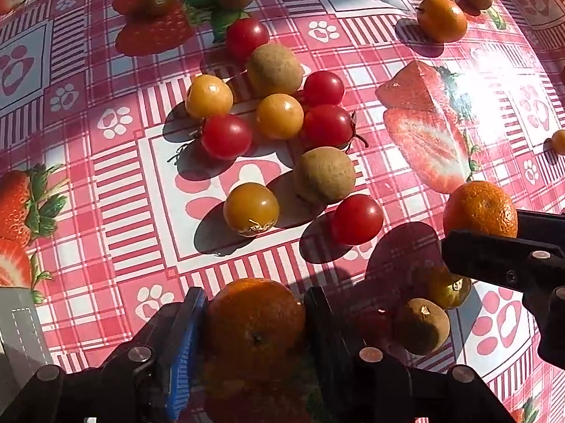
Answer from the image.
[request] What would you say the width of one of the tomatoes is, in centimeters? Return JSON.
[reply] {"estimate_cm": 2.3}
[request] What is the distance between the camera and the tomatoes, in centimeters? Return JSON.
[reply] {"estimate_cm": 13.2}
